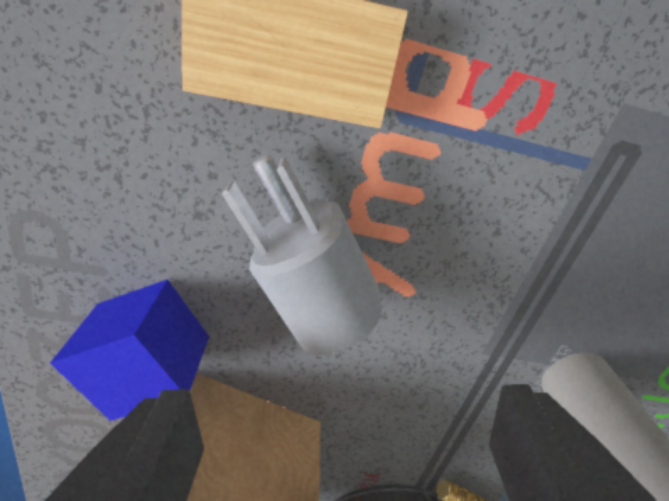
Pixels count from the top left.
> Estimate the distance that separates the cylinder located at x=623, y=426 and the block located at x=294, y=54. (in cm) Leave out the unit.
13.6
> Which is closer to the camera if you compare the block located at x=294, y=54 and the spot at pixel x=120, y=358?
block located at x=294, y=54
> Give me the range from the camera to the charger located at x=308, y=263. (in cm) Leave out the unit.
8.4
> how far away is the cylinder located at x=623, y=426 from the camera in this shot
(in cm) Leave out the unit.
11.7
